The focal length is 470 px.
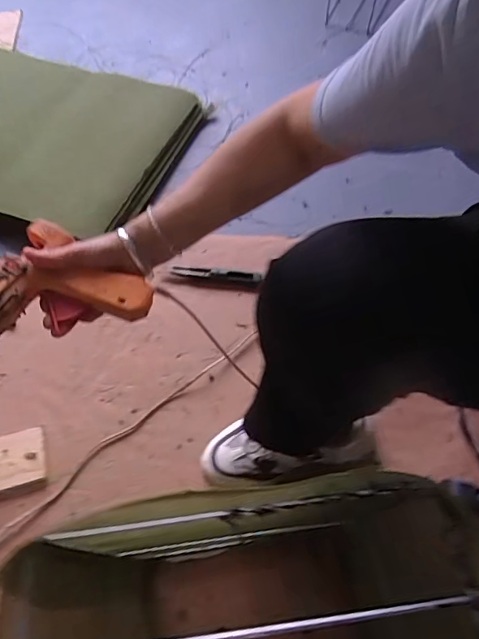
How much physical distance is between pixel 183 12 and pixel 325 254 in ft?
4.21

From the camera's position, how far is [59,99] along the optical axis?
1041 millimetres

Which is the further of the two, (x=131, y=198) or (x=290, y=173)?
(x=131, y=198)

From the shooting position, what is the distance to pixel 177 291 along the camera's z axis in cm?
87.1

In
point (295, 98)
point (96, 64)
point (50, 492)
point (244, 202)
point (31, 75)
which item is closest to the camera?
point (295, 98)

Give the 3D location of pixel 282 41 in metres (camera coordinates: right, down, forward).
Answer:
(0.126, -0.831, 1.349)

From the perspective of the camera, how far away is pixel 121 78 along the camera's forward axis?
41.77 inches

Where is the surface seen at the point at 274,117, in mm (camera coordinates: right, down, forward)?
(33, -194, 439)

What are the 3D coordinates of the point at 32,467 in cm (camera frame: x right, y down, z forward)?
(-31.6, 22.2, 72.9)

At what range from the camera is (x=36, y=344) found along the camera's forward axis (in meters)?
0.82

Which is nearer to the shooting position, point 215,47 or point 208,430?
point 208,430

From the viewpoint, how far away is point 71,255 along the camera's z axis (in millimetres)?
494

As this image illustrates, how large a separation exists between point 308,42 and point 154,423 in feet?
3.94

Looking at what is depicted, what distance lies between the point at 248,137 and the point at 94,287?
0.727 ft

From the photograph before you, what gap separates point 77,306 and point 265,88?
0.91m

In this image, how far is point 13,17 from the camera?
1.29 m

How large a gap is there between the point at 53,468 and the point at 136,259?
15.86 inches

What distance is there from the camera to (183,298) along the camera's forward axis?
86.3 centimetres

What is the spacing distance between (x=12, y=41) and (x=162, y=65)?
1.463ft

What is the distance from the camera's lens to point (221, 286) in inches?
34.51

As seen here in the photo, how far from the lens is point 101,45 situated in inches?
48.53

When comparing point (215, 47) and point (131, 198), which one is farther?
point (215, 47)

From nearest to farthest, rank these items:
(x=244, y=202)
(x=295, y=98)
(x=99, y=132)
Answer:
(x=295, y=98) < (x=244, y=202) < (x=99, y=132)
